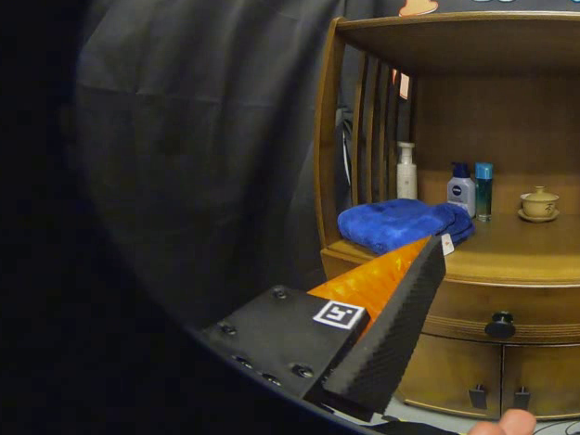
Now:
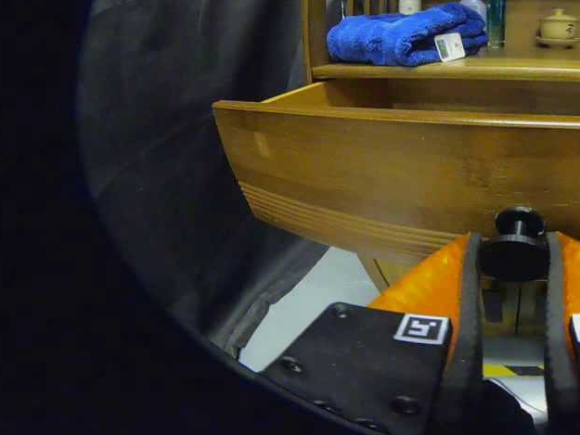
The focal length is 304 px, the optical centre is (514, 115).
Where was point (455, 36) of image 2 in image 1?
[445, 236]
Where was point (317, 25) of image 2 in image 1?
[329, 205]
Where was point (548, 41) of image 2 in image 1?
[530, 218]
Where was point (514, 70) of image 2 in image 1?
[492, 278]
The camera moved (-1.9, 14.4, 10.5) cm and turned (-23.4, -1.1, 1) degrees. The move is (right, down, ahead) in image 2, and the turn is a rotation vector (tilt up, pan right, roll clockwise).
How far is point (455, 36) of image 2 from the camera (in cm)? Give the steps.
In image 1: (445, 236)
Lens distortion: too large to triangulate
Depth by eye ~ 37.7 cm
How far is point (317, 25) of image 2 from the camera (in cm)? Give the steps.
In image 1: (329, 205)
Lens distortion: too large to triangulate
Depth by eye ~ 32.0 cm
